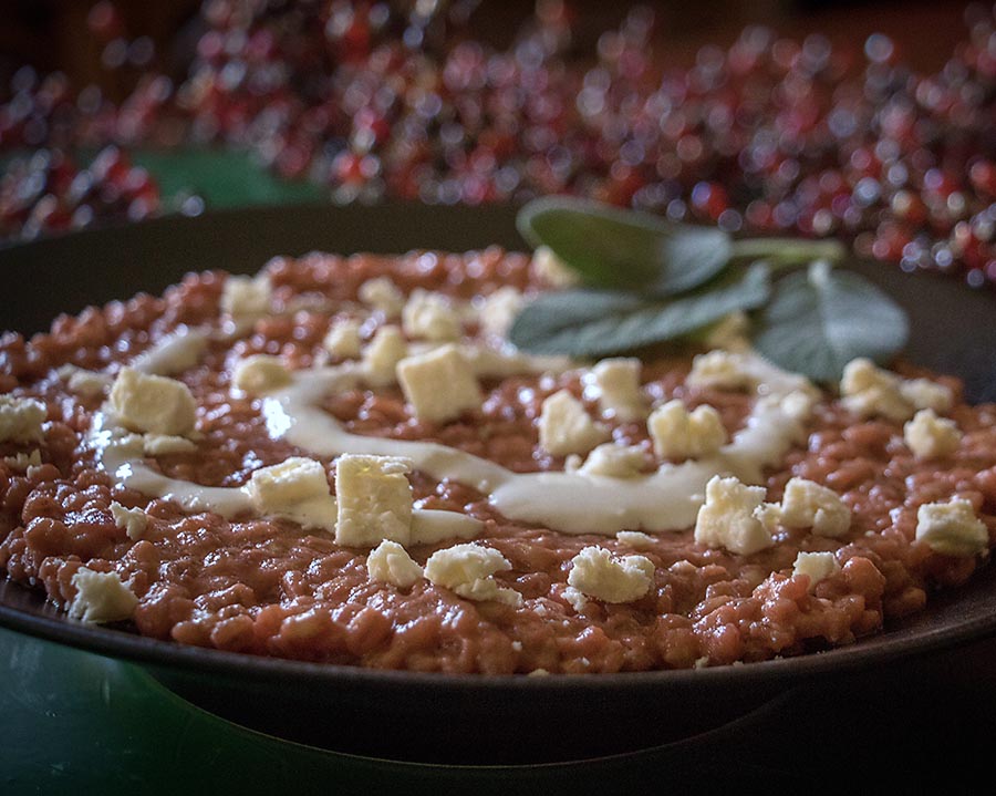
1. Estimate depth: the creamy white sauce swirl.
approximately 17.2 in
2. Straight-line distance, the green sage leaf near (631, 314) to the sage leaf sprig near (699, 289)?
approximately 0.9 in
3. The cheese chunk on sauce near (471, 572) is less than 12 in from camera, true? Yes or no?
no
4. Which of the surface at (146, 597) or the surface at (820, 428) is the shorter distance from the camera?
the surface at (146, 597)
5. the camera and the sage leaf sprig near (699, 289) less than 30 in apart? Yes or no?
yes
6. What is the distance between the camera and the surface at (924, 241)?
approximately 22.0 in
